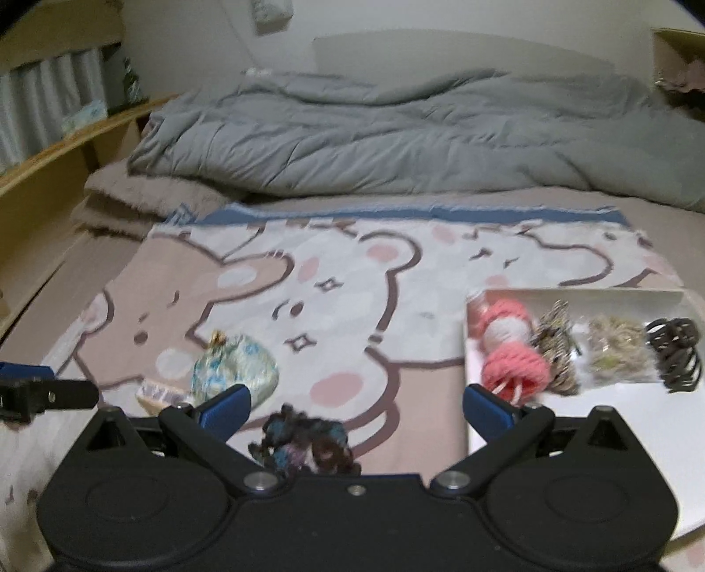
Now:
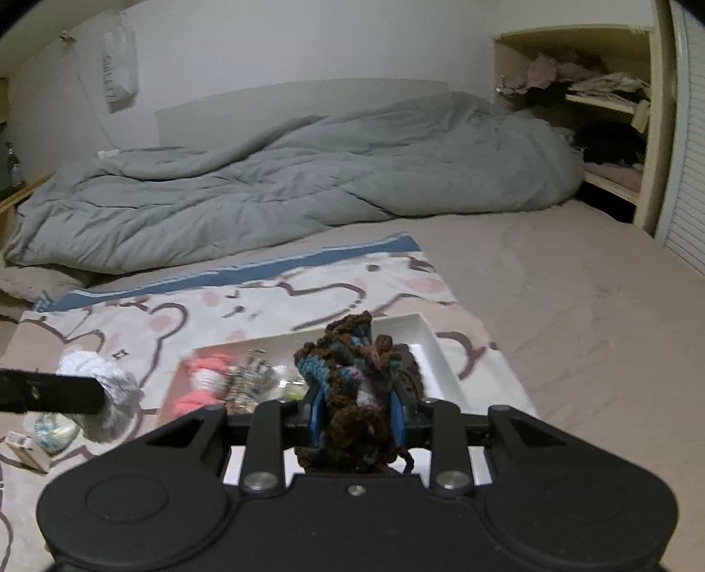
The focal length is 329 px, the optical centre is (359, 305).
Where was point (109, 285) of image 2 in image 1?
[275, 206]
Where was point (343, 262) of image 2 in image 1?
[579, 223]
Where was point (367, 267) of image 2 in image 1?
[604, 234]
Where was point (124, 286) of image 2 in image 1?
[299, 208]
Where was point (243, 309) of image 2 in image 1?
[492, 253]
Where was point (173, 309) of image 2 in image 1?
[397, 240]
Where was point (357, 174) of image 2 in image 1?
[564, 137]
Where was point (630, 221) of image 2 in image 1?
out of view
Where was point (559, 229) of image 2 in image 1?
out of view
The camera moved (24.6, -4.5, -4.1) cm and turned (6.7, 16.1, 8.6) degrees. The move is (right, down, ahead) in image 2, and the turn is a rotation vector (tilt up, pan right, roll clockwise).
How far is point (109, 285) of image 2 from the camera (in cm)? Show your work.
Same point in image 1: (275, 206)
Lens distortion: too large to triangulate
Estimated depth ≈ 67.3 cm
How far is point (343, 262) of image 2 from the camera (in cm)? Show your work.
Same point in image 1: (579, 223)
Lens distortion: too large to triangulate
Estimated depth ≈ 60.6 cm
